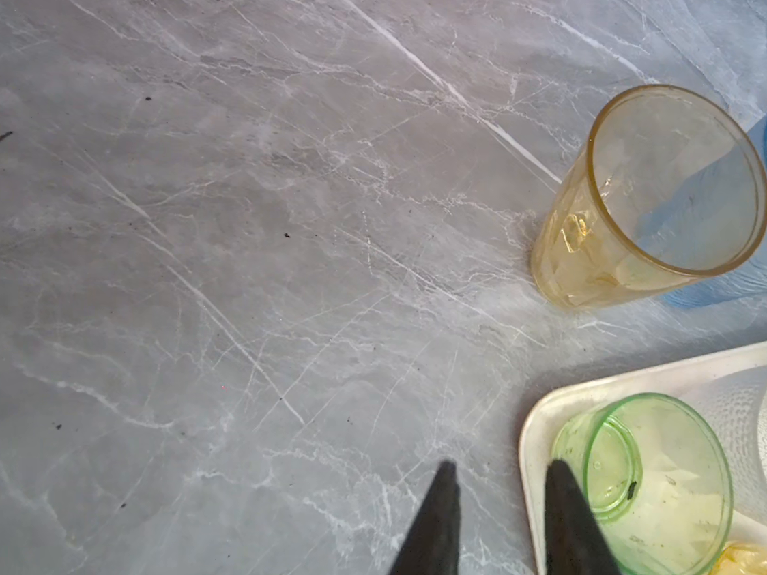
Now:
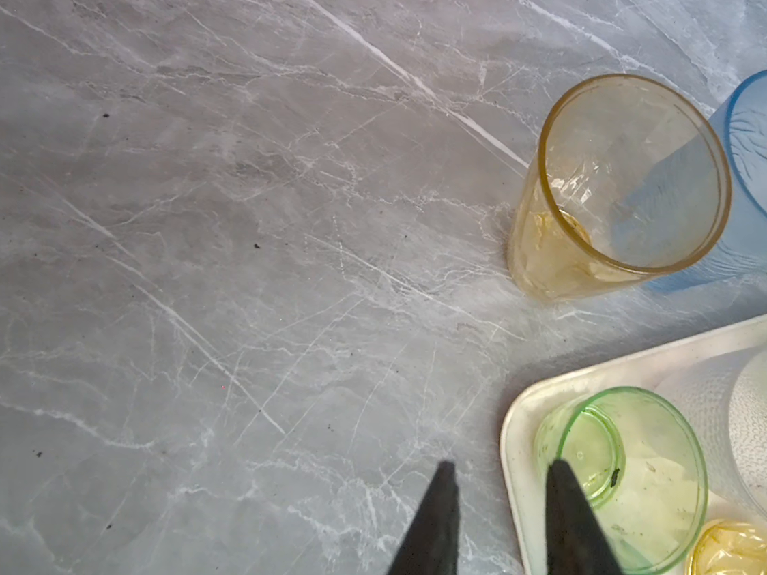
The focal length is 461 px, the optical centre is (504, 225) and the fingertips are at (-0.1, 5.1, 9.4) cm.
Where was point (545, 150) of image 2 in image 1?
[592, 149]
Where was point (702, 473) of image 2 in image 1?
[727, 485]
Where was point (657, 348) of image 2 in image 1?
[676, 363]
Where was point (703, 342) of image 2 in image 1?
[723, 359]
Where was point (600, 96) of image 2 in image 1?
[643, 105]
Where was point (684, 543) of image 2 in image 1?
[706, 556]
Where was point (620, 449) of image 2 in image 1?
[637, 462]
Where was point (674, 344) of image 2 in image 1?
[694, 359]
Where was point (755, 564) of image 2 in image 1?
out of view
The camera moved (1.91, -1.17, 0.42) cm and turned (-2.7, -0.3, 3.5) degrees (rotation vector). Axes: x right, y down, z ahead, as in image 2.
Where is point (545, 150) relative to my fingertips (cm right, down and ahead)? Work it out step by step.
Match in image 1: (592, 149)
Lens distortion: small
With the camera's turn undone = (592, 149) rotated by (2.7, 0.3, -3.5) degrees = (590, 121)
Disparity in x = 590 - 545 = 45 px
Pixels from centre = 590 - 504 = 86 px
Depth = (focal length * move right - pixels from centre * move ahead) / disparity = (461 * 1.91 - 86 * 0.42) / 45 = (880.51 - 36.12) / 45 = 844.39 / 45 = 18.8 cm
Right of the camera ~ 1.7 cm
Down from the camera ~ -2.9 cm
Offset = (right, down, depth) - fingertips = (1.7, -2.9, 18.8) - (-0.1, 5.1, 9.4) = (1.8, -8.0, 9.4) cm
Would the fingertips close on that exact spot? no
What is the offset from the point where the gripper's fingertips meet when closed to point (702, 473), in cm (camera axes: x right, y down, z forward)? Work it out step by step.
Match in image 1: (727, 485)
Lens distortion: small
With the camera's turn undone = (727, 485) rotated by (2.7, 0.3, -3.5) degrees = (739, 444)
Disparity in x = 739 - 702 = 37 px
Pixels from centre = 739 - 504 = 235 px
Depth = (focal length * move right - pixels from centre * move ahead) / disparity = (461 * 1.91 - 235 * 0.42) / 37 = (880.51 - 98.7) / 37 = 781.81 / 37 = 21.1 cm
Right of the camera ~ 9.1 cm
Down from the camera ~ 10.6 cm
Offset = (right, down, depth) - fingertips = (9.1, 10.6, 21.1) - (-0.1, 5.1, 9.4) = (9.2, 5.5, 11.7) cm
Would the fingertips close on that exact spot? no
